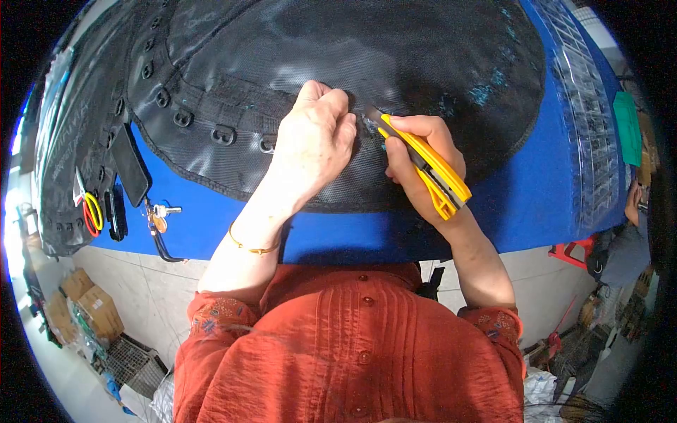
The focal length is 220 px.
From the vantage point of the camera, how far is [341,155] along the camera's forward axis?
205 millimetres

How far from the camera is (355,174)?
0.887ft

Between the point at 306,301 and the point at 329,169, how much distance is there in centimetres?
13.7

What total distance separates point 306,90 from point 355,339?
0.851 feet

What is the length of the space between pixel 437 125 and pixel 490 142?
0.158 metres

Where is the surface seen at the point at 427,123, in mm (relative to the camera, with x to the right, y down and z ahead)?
(84, -89, 171)

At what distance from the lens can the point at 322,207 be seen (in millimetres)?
279

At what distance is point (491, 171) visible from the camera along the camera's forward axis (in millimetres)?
252

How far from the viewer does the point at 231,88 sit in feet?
0.740

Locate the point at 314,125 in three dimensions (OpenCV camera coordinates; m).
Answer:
(-0.020, -0.087, 0.183)

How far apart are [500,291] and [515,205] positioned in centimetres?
13.9

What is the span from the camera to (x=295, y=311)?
0.200 metres

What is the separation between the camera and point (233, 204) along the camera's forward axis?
0.273 metres

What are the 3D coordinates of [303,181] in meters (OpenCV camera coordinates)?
(-0.029, -0.036, 0.195)

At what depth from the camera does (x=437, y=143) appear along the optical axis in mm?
174

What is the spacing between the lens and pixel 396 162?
0.664 ft

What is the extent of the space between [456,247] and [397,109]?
0.631 ft

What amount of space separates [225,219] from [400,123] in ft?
0.843
